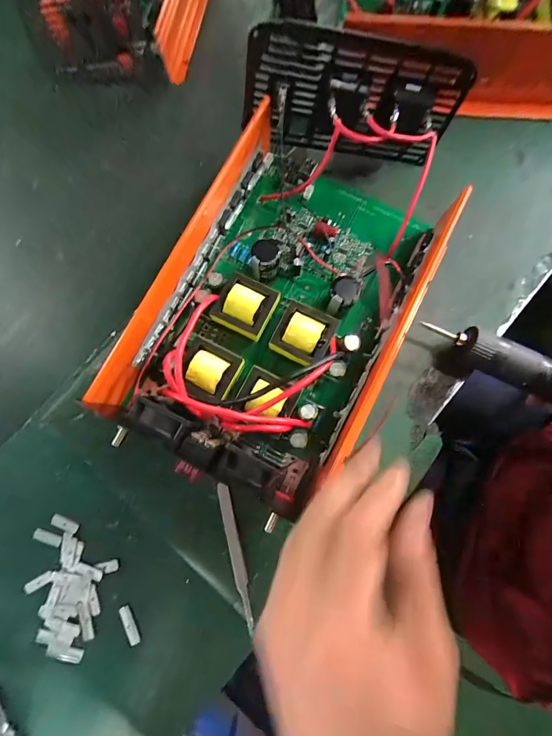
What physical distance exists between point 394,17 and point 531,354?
30.8 centimetres

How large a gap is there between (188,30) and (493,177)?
36.7cm

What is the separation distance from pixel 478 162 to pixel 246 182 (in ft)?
0.81

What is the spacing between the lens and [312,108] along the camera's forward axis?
302mm

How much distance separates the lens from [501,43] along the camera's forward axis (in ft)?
0.98

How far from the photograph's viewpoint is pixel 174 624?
28.2 cm

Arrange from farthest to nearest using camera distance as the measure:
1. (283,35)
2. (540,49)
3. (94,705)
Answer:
(540,49), (94,705), (283,35)

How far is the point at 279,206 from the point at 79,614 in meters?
0.41

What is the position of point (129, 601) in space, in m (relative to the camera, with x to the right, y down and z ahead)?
(-0.127, 0.203, 0.284)

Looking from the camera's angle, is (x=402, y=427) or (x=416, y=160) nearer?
(x=402, y=427)

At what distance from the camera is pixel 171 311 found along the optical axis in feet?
0.97

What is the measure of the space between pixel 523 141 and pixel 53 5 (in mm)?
480

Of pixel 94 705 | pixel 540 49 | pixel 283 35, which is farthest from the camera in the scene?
pixel 540 49

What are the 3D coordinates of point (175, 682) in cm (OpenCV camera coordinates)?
(-8.4, 26.3, 27.3)

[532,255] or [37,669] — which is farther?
[532,255]

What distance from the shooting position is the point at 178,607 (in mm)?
284

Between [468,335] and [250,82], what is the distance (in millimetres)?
282

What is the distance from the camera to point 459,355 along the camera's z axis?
302mm

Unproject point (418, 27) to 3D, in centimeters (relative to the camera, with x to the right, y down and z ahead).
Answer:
(12.2, -29.2, 29.3)

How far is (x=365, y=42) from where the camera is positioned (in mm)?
254

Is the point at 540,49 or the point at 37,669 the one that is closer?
the point at 37,669

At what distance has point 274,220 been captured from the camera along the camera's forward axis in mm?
332

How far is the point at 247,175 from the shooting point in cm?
31.0
